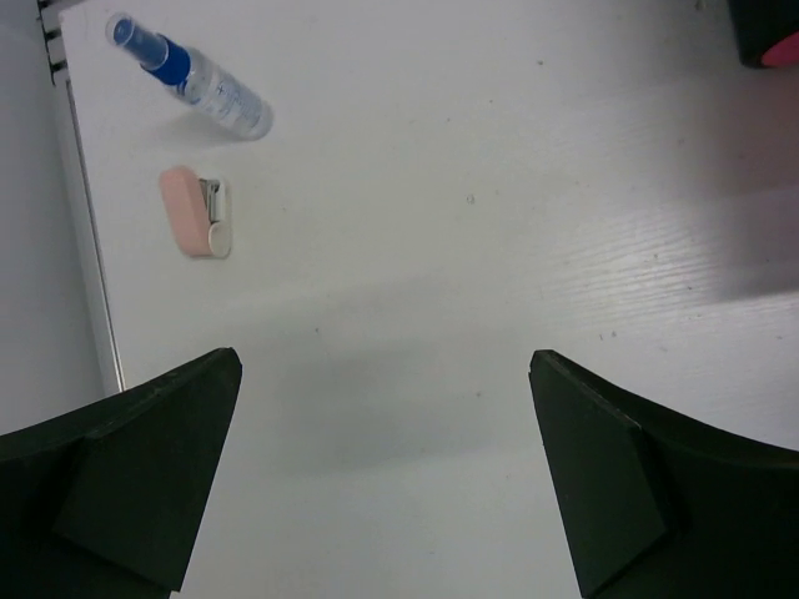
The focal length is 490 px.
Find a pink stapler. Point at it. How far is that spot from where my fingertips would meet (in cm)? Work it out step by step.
Where the fingertips would meet: at (383, 359), depth ≈ 14.9 cm
Pink stapler: at (197, 202), depth ≈ 33.6 cm
Forward = object depth - fingertip depth = 33.6 - 14.9 = 18.7 cm
Right of the fingertips ≈ -13.6 cm
Down from the fingertips ≈ -8.8 cm
Straight-line distance = √(forward² + right² + down²) = √(18.7² + (-13.6)² + (-8.8)²) = 24.7 cm
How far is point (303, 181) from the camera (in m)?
0.357
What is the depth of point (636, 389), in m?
0.304
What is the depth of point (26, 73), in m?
0.446
